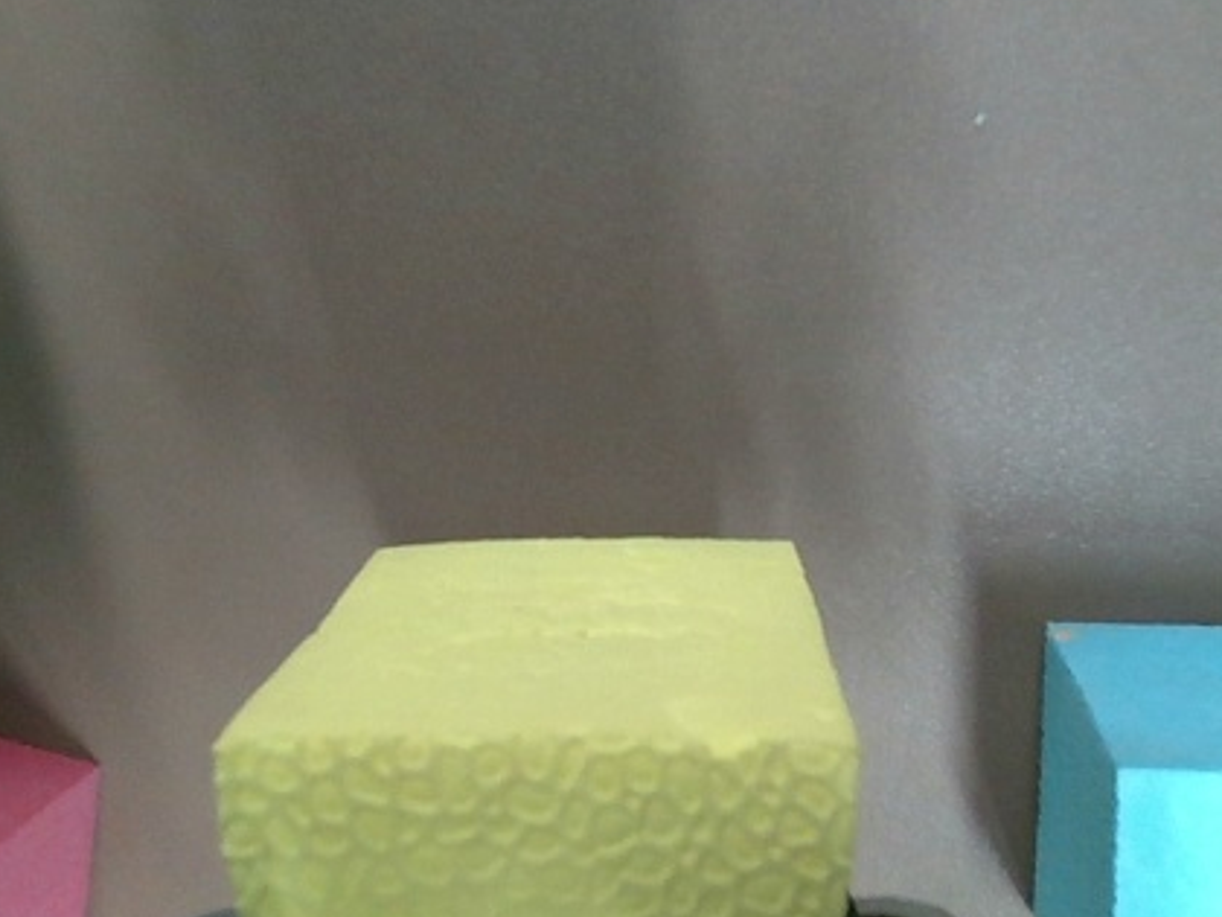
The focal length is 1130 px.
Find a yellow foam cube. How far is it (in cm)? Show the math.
Position in the image: (539, 796)
Edge pixels: (222, 828), (851, 828)
Size in the image = 851 - 222 = 629 px
True size ~ 5.9 cm
Depth = focal length * true size / size in the image = 1130 * 5.9 / 629 = 10.6 cm
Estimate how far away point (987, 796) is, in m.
0.206
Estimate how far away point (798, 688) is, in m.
0.113
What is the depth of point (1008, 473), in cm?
19.6
